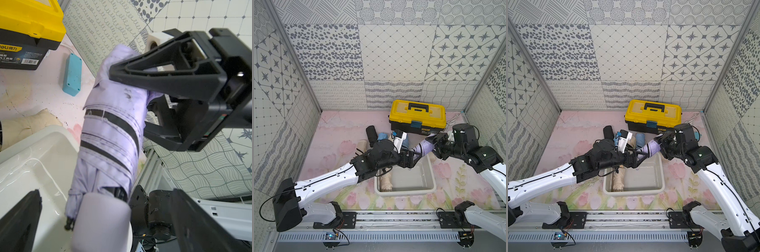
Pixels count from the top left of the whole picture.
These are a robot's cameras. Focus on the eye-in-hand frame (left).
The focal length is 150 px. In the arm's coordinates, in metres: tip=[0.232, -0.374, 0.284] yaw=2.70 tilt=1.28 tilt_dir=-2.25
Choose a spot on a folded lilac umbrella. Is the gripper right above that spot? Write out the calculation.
Folded lilac umbrella: at (109, 133)
Going straight down, the gripper lands at: (8, 236)
Error right in the picture ≈ -0.007 m, ignoring height (the point only appears right of the landing spot because of the viewpoint)
Error up in the picture ≈ 0.035 m
Picture right, in the arm's axes = (cos(yaw), sin(yaw)) = (cos(2.70), sin(2.70)) = (-0.904, 0.427)
Picture up, in the arm's axes = (-sin(yaw), cos(yaw)) = (-0.427, -0.904)
Move = error right * picture right + error up * picture up = -0.007 * (-0.904, 0.427) + 0.035 * (-0.427, -0.904) = (-0.009, -0.035) m
Goal = tip + move = (0.232, -0.374) + (-0.009, -0.035) = (0.223, -0.409) m
Distance to move = sqrt((-0.009)^2 + (-0.035)^2) = 0.036 m
Lined up (within 0.02 m)? 0.036 >= 0.02, so no
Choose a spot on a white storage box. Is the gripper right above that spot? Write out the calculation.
White storage box: at (24, 143)
Going straight down, the gripper lands at: (8, 236)
Error right in the picture ≈ -0.043 m, ignoring height (the point only appears right of the landing spot because of the viewpoint)
Error up in the picture ≈ 0.079 m
Picture right, in the arm's axes = (cos(yaw), sin(yaw)) = (cos(2.70), sin(2.70)) = (-0.904, 0.427)
Picture up, in the arm's axes = (-sin(yaw), cos(yaw)) = (-0.427, -0.904)
Move = error right * picture right + error up * picture up = -0.043 * (-0.904, 0.427) + 0.079 * (-0.427, -0.904) = (0.005, -0.090) m
Goal = tip + move = (0.232, -0.374) + (0.005, -0.090) = (0.237, -0.464) m
Distance to move = sqrt(0.005^2 + (-0.090)^2) = 0.090 m
Lined up (within 0.02 m)? 0.090 >= 0.02, so no
